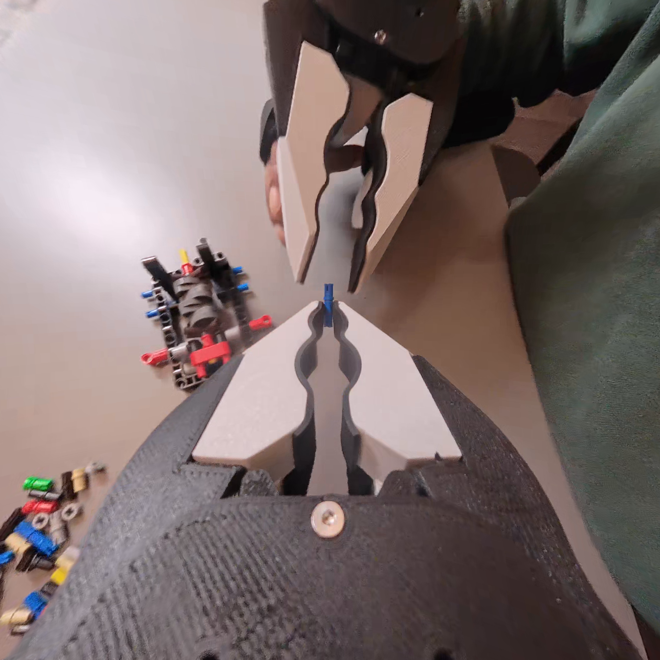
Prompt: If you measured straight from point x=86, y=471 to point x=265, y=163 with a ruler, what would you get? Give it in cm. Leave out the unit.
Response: 21.4

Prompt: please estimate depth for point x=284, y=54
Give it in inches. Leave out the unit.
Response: 4.7

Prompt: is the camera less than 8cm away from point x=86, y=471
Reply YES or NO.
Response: NO.

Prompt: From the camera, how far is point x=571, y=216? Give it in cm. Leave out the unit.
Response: 20.9

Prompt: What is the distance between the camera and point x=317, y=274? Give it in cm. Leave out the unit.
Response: 22.9

